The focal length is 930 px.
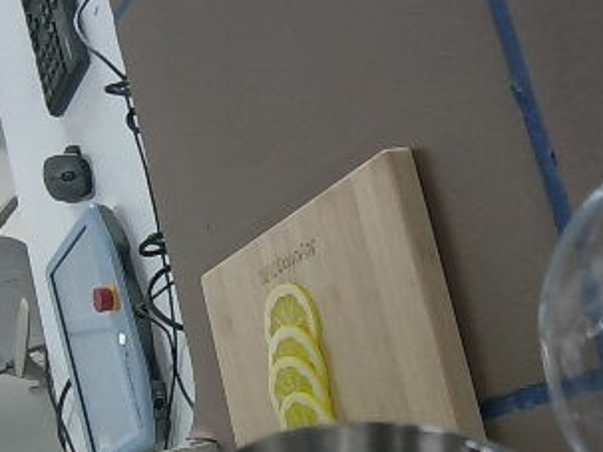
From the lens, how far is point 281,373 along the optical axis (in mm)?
567

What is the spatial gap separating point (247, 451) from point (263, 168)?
436 mm

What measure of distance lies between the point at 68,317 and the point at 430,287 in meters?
0.83

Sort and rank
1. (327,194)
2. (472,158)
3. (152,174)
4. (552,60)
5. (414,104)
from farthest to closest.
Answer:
(152,174) > (327,194) > (414,104) > (472,158) > (552,60)

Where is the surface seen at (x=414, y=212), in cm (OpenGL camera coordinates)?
(5.9, 0.7, -48.4)

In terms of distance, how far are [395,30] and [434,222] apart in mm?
105

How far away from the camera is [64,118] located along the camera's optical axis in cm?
123.8

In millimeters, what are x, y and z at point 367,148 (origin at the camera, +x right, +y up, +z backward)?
(37, 43, -530)

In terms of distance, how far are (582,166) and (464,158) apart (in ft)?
0.24

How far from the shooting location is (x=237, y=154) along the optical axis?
656 millimetres

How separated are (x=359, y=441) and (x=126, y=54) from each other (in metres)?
0.65

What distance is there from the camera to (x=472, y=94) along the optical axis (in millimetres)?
458

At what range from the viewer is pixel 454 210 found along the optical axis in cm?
47.2

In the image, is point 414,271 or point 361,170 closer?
point 414,271

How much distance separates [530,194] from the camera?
430 millimetres

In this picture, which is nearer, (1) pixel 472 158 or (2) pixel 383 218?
(1) pixel 472 158

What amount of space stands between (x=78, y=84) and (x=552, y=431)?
90.2 cm

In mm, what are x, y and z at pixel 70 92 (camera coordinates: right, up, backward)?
(-296, 170, -1210)

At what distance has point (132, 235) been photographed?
1.08m

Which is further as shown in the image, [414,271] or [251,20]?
[251,20]

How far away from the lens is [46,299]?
1318 millimetres

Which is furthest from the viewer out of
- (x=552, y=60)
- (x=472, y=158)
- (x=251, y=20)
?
(x=251, y=20)

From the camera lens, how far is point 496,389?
45.2 centimetres
